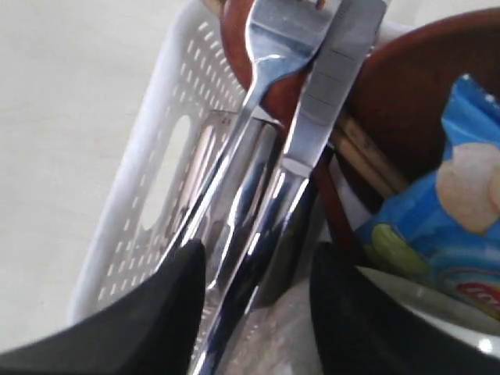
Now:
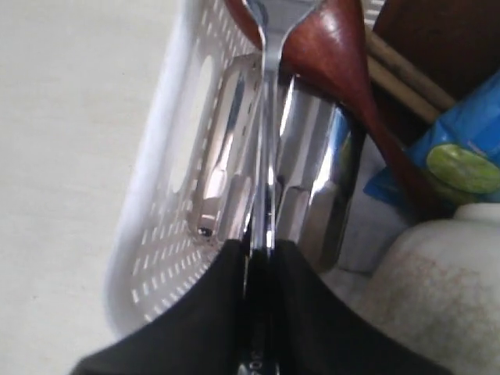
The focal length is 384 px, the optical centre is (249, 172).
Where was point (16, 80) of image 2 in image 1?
[44, 116]
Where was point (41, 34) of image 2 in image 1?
[66, 77]
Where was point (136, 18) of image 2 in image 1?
[145, 67]
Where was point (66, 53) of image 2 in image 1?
[86, 95]
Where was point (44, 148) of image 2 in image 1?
[62, 176]
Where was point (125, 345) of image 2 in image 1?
on the gripper
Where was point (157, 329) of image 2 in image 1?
on the gripper
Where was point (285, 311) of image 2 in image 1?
on the gripper
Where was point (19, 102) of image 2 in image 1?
[45, 135]
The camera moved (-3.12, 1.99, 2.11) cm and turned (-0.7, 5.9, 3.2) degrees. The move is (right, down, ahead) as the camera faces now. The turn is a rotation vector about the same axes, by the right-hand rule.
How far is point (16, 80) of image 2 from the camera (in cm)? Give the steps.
Same point in image 1: (44, 116)
Lens distortion: small
Corrected for the turn = (44, 116) rotated by (0.7, -5.9, -3.2) degrees = (-14, 121)
Disparity in y = 121 - 80 = 41 px
Pixels from centre = 121 - 172 = -51 px
Depth = (focal length × move down - pixels from centre × move ahead) / disparity = (384 × 1.99 - (-51) × 2.11) / 41 = (764.16 - (-107.61)) / 41 = 871.77 / 41 = 21.3 cm
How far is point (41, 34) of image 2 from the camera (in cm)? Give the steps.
Same point in image 1: (66, 77)
Lens distortion: small
Corrected for the turn = (66, 77) rotated by (0.7, -5.9, -3.2) degrees = (9, 78)
Disparity in y = 78 - 34 = 44 px
Pixels from centre = 78 - 172 = -94 px
Depth = (focal length × move down - pixels from centre × move ahead) / disparity = (384 × 1.99 - (-94) × 2.11) / 44 = (764.16 - (-198.34)) / 44 = 962.5 / 44 = 21.9 cm
